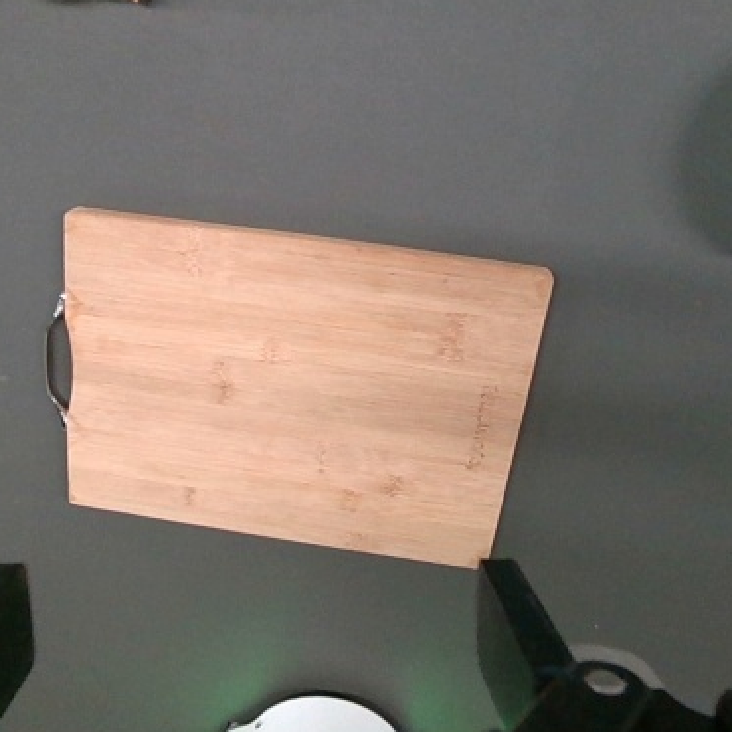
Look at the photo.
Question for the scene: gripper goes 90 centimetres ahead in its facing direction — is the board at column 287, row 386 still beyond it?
no
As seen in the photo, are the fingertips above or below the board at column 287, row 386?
below
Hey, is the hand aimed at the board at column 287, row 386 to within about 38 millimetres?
yes
